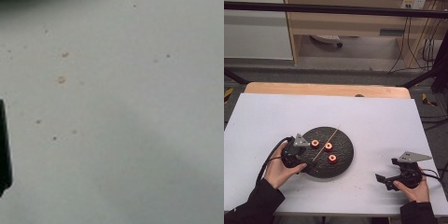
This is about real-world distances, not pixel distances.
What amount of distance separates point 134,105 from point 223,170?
0.041 meters

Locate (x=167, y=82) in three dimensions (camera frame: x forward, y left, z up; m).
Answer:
(0.144, -0.022, 0.012)

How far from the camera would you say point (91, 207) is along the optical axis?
0.128 m

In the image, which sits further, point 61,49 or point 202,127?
point 61,49

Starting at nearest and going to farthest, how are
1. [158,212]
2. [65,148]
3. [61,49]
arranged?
[158,212] < [65,148] < [61,49]

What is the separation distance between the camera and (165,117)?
13.7cm

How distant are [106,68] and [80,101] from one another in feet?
0.058

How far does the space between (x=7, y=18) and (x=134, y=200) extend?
0.113 meters

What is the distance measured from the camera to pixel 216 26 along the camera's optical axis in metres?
0.151

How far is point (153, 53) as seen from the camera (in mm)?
153

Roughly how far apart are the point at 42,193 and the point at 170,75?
6.3cm

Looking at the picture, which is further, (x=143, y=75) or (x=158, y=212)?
(x=143, y=75)

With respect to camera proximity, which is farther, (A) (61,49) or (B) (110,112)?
(A) (61,49)

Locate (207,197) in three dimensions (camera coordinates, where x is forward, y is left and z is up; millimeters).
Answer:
(119, -30, -27)

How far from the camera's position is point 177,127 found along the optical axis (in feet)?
0.437

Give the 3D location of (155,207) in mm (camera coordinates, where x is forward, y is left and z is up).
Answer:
(122, -14, -30)

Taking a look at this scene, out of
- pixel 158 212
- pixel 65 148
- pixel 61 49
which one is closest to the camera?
pixel 158 212

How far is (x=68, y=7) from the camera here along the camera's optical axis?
0.589 ft

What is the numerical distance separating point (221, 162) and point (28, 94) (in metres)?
0.083

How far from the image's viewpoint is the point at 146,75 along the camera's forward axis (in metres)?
0.148

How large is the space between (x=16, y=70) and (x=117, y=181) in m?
0.071

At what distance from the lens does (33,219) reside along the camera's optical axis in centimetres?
13.2

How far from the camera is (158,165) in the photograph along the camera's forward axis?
12.8 cm
